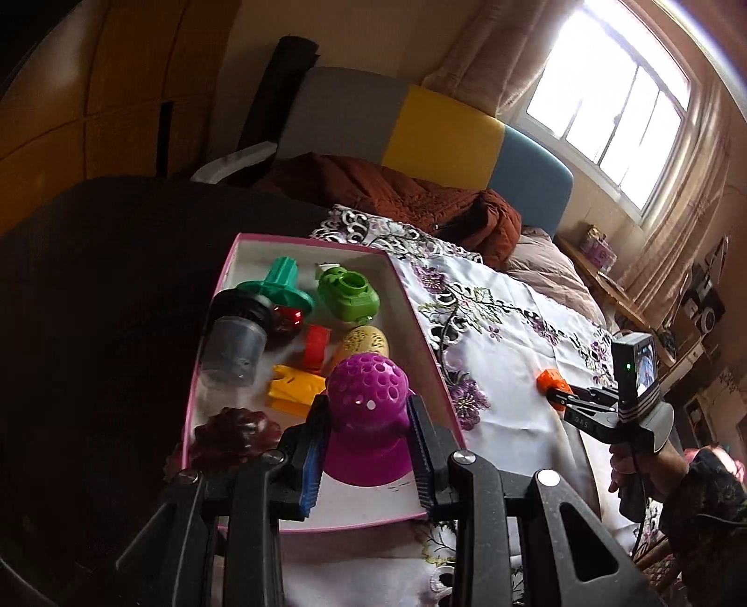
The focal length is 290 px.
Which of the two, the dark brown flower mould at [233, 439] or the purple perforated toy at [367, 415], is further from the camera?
the dark brown flower mould

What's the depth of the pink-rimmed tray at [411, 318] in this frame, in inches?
roughly 11.4 inches

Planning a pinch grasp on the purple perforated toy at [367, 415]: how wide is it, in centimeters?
roughly 2.8 centimeters

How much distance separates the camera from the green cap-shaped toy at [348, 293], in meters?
roughly 0.265 meters

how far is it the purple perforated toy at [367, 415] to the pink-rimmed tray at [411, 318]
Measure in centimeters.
roughly 20.4 centimeters

